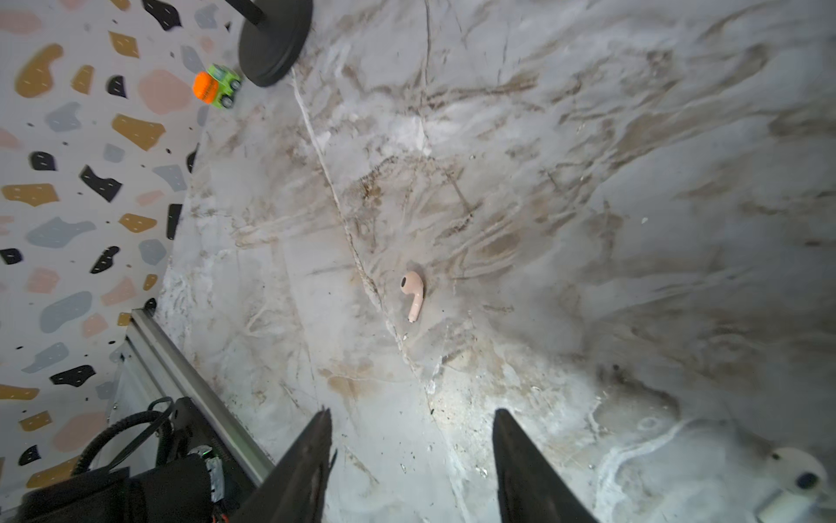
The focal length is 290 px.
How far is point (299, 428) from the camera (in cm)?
25.3
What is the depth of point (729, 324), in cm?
12.9
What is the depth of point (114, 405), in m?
0.453
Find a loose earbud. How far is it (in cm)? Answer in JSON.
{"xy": [415, 282], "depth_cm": 20.2}
